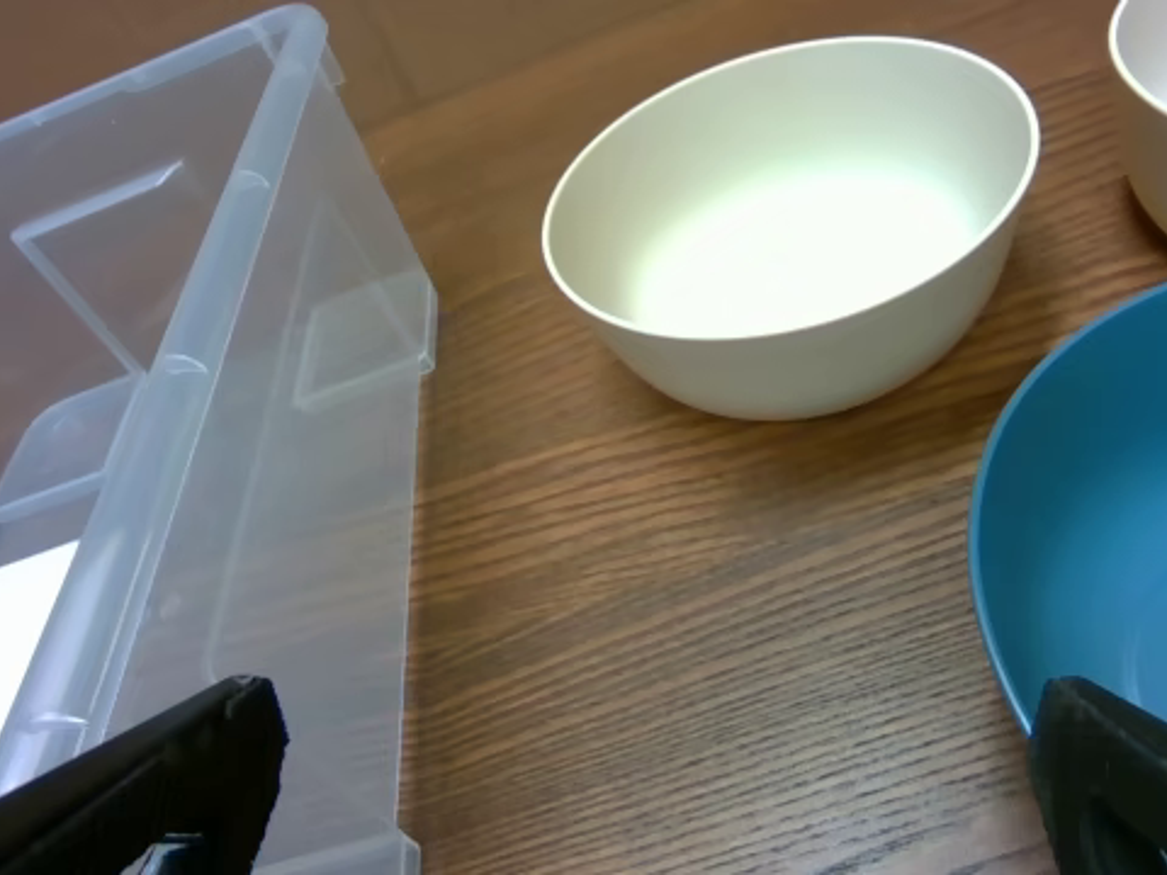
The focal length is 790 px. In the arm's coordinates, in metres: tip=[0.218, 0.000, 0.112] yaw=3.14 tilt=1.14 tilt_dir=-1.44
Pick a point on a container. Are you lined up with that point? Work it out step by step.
Container: at (190, 514)
Where the gripper would land if it went straight down: below the image
Offset right in the image ≈ -0.107 m
Offset up in the image ≈ 0.061 m
Image right, in the arm's axes = (cos(yaw), sin(yaw)) = (cos(3.14), sin(3.14)) = (-1.000, 0.002)
Image up, in the arm's axes = (-sin(yaw), cos(yaw)) = (-0.002, -1.000)
Move = offset right × image right + offset up × image up = -0.107 × (-1.000, 0.002) + 0.061 × (-0.002, -1.000) = (0.107, -0.061) m
Target = tip + move = (0.218, 0.000) + (0.107, -0.061) = (0.325, -0.061) m
Distance to move = √(0.107² + (-0.061)²) = 0.123 m
Lined up (within 0.02 m)? 0.123 ≥ 0.02, so no
